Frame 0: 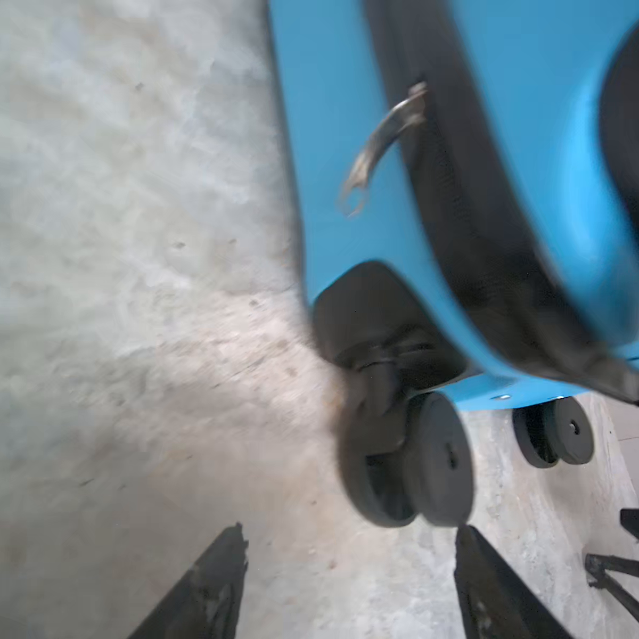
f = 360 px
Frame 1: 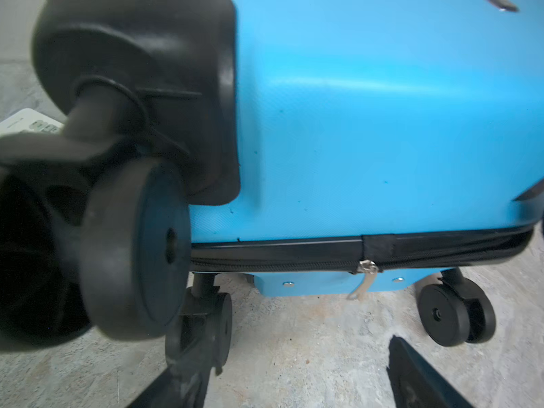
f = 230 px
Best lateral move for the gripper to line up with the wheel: right.
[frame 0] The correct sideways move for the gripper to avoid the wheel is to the left.
